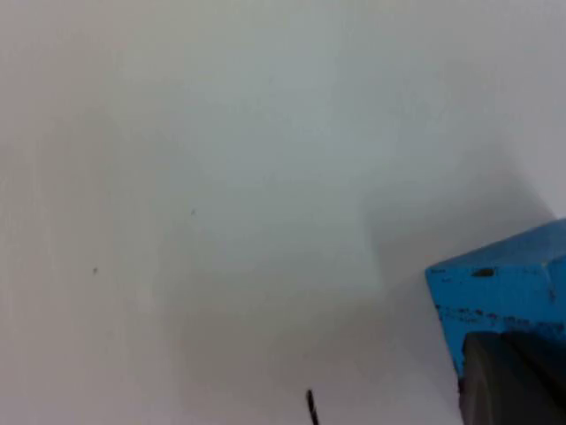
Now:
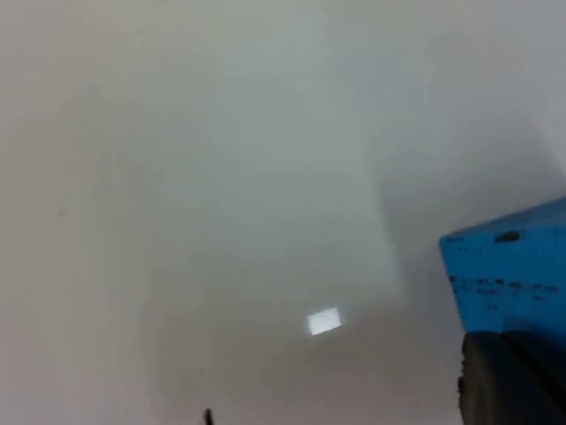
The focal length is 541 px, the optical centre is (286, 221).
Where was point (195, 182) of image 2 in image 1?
[304, 183]
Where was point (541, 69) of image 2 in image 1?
out of view
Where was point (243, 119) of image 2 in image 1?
[346, 128]
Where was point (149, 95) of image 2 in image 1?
[267, 104]
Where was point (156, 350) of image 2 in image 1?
[267, 328]
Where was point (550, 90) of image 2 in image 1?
out of view
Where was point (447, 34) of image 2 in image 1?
[524, 62]
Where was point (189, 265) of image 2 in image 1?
[297, 255]
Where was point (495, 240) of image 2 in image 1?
moved
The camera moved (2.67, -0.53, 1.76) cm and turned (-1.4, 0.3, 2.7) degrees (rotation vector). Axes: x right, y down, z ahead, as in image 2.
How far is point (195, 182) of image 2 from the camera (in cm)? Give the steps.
In image 1: (304, 183)
Lens distortion: small
With the camera's turn undone = (304, 183) rotated by (1.4, -0.3, -2.7) degrees = (299, 169)
Parallax in x = 299 - 195 = 104 px
Pixels from centre = 299 - 286 = 13 px
Depth = (focal length * move right - pixels from centre * move ahead) / parallax = (541 * 2.67 - 13 * 1.76) / 104 = (1444.47 - 22.88) / 104 = 1421.59 / 104 = 13.7 cm
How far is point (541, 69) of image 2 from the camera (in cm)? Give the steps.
In image 1: out of view, so can't triangulate
Depth ≈ 16.5 cm
